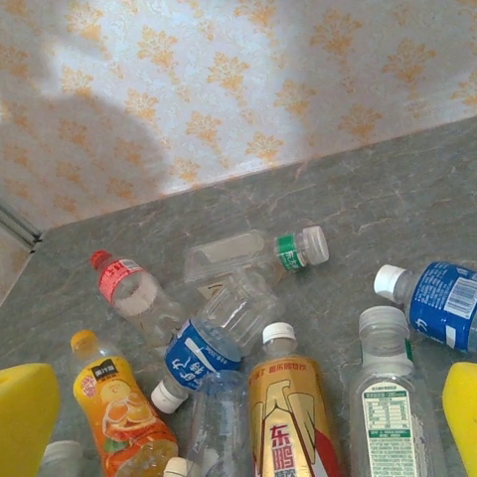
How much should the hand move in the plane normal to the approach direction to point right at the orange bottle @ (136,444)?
left by 9.7 centimetres, then down by 23.3 centimetres
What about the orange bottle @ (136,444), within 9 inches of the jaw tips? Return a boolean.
false
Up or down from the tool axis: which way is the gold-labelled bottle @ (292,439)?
down
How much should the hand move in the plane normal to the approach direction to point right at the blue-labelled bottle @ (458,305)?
right by 15.5 centimetres, then down by 10.0 centimetres
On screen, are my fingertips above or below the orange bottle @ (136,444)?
above
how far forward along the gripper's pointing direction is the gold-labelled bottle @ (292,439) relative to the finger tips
11.3 centimetres
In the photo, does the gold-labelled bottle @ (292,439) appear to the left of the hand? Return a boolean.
false
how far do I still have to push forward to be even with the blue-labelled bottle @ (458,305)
16.7 centimetres
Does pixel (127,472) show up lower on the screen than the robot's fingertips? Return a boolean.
true
